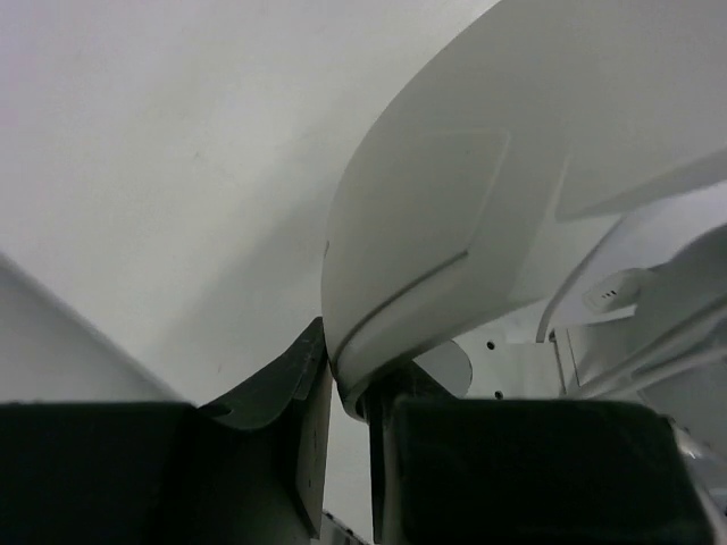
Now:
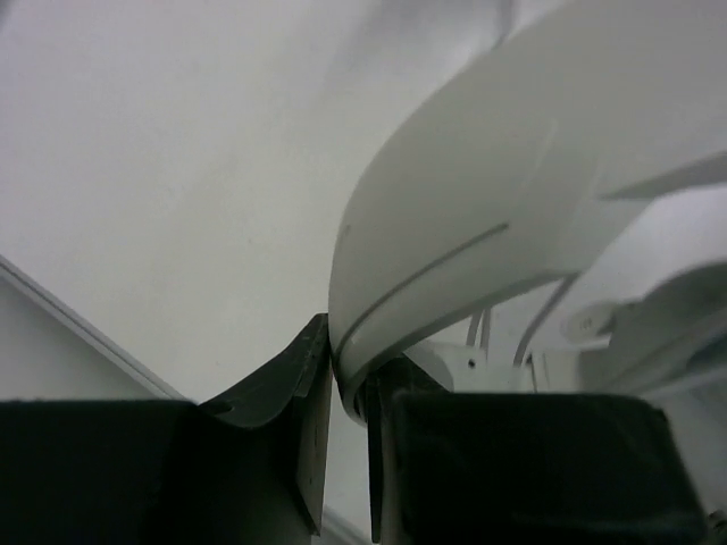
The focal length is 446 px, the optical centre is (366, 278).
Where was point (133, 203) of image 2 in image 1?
[25, 56]
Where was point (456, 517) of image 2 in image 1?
on the gripper
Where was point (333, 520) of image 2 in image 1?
hidden
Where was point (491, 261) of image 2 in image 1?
moved
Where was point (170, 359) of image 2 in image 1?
[93, 278]
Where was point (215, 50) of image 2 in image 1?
out of view
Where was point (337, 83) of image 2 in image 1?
out of view
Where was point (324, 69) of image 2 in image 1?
out of view
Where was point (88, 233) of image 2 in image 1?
out of view
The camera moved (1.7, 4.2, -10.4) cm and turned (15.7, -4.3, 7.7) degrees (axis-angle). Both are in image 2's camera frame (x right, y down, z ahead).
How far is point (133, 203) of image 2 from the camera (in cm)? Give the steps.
Match in image 1: (25, 56)
Lens distortion: small
With the camera's turn undone = (25, 56) rotated by (-15.7, 4.3, -7.7) degrees = (82, 238)
Disparity in x = 82 − 133 = -51 px
Pixels from centre = 82 − 366 = -284 px
Depth = (focal length × move right − pixels from centre × move ahead) / disparity = (446 × 1.7 − (-284) × (-10.4)) / (-51) = (758.2 − 2953.6) / (-51) = -2195.4 / (-51) = 43.0 cm
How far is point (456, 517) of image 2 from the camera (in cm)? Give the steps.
Match in image 1: it moves with the camera, so can't triangulate
Depth by eye ≈ 2.9 cm
